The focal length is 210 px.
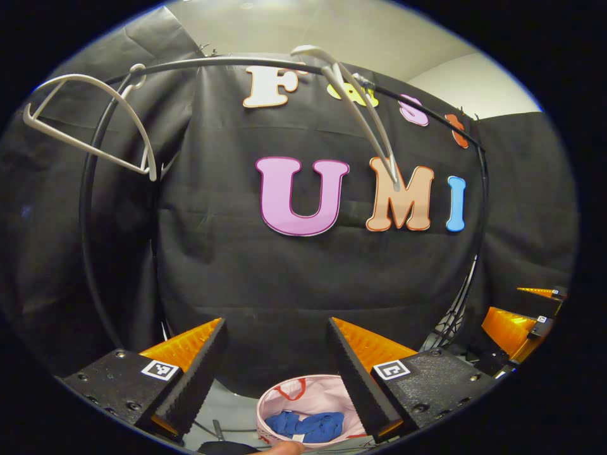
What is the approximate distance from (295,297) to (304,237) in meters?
0.23

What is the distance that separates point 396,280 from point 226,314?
2.071 feet

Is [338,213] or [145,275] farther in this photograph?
[338,213]

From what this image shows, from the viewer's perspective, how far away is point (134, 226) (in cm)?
40.8

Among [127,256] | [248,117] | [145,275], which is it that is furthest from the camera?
[248,117]

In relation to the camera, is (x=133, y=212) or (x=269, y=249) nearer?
(x=133, y=212)

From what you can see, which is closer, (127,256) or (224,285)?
(127,256)

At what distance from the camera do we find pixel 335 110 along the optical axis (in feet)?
2.07

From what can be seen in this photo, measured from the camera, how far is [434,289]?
2.370 feet

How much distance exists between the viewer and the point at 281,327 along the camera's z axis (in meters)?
0.62

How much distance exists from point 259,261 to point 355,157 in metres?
0.52

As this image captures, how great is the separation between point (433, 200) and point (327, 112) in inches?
23.05

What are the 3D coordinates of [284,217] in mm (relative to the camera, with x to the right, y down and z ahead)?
(-60, -35, 632)

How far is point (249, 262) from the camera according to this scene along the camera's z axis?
2.007ft

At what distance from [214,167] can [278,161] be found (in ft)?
0.69

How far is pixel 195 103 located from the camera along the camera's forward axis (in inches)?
20.54

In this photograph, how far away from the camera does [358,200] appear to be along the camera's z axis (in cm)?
67.6

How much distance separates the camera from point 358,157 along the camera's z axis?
0.66m

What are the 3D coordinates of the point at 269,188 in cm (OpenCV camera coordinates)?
(-10.6, -14.2, 61.7)

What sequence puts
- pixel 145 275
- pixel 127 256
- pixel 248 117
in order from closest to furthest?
pixel 127 256 → pixel 145 275 → pixel 248 117

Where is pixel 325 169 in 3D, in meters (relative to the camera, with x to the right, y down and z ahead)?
(0.075, -0.215, 0.640)

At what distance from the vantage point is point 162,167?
1.597 ft

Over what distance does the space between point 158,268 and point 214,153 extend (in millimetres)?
460
